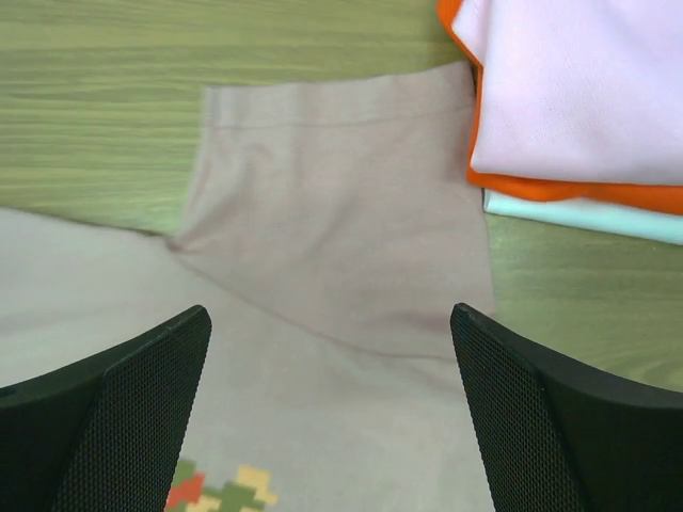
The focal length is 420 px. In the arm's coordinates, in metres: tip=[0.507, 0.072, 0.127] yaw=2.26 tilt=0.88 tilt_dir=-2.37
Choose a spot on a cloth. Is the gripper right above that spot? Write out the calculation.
Cloth: at (584, 213)
Spot straight below the gripper: (352, 290)
Error right in the picture: about 0.130 m
Error up in the picture: about 0.043 m
Picture right, in the arm's axes = (cos(yaw), sin(yaw)) = (cos(2.26), sin(2.26)) = (-0.636, 0.772)
Picture up, in the arm's axes = (-sin(yaw), cos(yaw)) = (-0.772, -0.636)
Move = error right * picture right + error up * picture up = 0.130 * (-0.636, 0.772) + 0.043 * (-0.772, -0.636) = (-0.116, 0.073) m
New position = tip + move = (0.507, 0.072) + (-0.116, 0.073) = (0.391, 0.145) m
Length of the move = sqrt((-0.116)^2 + 0.073^2) = 0.137 m
Lined up (within 0.02 m)? 0.137 >= 0.02, so no
